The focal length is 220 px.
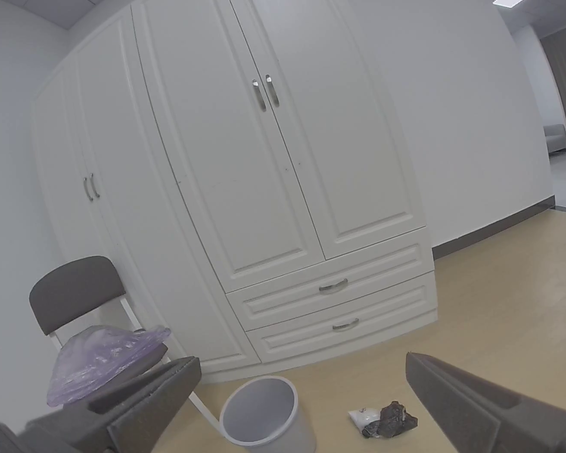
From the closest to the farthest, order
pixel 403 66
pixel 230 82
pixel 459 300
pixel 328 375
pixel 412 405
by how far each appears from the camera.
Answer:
pixel 412 405
pixel 230 82
pixel 328 375
pixel 459 300
pixel 403 66

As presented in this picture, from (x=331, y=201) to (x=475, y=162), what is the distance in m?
1.233

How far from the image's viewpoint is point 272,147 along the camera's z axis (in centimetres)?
71.6

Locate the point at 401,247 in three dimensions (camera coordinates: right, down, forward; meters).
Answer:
(0.426, 0.070, 0.739)

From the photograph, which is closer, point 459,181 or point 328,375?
point 328,375

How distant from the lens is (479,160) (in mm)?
1148

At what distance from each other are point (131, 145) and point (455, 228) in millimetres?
1831

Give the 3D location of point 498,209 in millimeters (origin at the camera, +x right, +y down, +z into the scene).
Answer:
(1535, -165, 1188)

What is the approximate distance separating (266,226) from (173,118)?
513 millimetres

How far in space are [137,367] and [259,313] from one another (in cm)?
46.8

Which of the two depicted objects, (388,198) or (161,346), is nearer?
(161,346)

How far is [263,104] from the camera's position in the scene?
0.690 m

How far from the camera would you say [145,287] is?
0.842m

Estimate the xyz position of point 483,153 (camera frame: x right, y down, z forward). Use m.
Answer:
(1.327, -0.524, 1.136)

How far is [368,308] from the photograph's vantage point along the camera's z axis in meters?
0.791

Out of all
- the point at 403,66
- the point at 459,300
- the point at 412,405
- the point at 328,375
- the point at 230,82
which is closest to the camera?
the point at 412,405

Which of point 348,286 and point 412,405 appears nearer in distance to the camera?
point 412,405

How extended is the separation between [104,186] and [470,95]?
2.095m

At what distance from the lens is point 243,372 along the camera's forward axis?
893 millimetres

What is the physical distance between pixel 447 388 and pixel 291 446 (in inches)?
23.76

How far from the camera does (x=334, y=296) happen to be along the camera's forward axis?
2.591ft

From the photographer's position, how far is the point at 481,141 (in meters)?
1.122

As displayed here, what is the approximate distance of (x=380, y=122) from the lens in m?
0.674
